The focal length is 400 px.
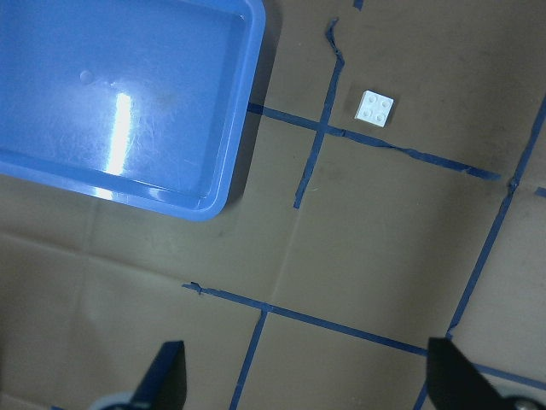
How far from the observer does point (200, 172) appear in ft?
1.593

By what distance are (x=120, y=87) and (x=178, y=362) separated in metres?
0.413

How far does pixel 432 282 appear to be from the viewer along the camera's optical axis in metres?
0.501

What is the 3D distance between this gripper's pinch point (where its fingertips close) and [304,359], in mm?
403

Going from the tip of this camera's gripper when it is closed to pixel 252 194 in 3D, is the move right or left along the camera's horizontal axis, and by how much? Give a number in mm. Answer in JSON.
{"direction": "left", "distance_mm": 39}

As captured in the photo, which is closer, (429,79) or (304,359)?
(429,79)

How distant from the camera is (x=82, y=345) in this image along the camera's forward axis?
0.547 m

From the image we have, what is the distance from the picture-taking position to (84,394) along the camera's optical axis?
56.4 cm

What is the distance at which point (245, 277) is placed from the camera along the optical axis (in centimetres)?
51.3

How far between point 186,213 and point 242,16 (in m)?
0.232

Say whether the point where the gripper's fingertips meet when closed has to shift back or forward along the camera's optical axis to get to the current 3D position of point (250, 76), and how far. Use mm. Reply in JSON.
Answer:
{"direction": "forward", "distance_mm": 269}

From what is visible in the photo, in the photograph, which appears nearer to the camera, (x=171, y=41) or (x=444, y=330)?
(x=171, y=41)

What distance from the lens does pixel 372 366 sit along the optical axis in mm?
530

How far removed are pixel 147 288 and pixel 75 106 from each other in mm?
244

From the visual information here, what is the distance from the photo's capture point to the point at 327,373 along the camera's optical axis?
536 millimetres

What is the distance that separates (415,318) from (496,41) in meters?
0.342

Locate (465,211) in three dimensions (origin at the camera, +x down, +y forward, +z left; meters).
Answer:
(0.008, 0.480, -0.231)

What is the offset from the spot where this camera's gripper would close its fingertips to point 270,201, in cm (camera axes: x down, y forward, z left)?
(-6.2, 32.9, 1.7)

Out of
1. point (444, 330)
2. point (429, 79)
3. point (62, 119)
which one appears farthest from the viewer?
point (444, 330)

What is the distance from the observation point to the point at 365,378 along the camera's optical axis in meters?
0.534

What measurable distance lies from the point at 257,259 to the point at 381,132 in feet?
0.713

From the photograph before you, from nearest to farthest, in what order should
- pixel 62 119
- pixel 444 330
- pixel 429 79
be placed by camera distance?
pixel 429 79 < pixel 62 119 < pixel 444 330

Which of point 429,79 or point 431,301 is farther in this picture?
point 431,301

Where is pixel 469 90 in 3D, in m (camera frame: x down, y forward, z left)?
(-0.131, 0.450, -0.221)

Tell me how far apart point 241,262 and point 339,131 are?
0.204m

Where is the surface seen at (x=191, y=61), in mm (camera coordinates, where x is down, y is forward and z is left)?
(-165, 459, 96)

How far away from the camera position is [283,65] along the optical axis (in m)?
0.455
